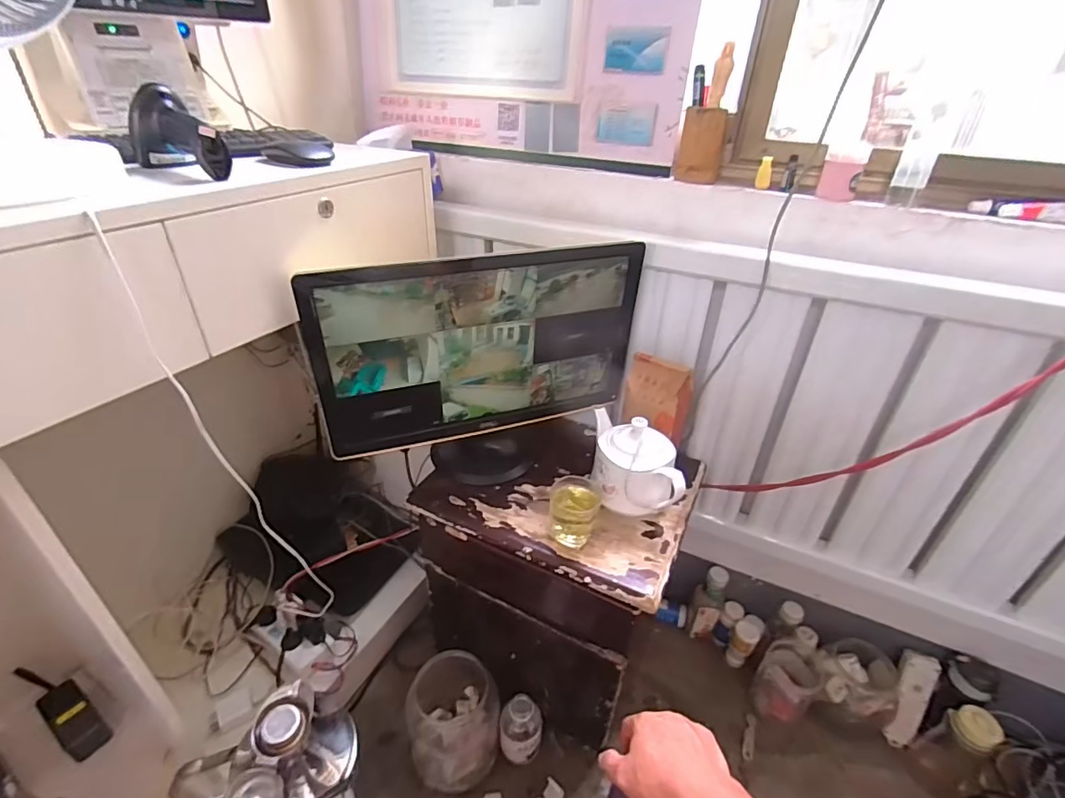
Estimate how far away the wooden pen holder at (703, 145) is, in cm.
76.5
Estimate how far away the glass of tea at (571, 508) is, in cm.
72.5
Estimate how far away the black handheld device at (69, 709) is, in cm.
85.6
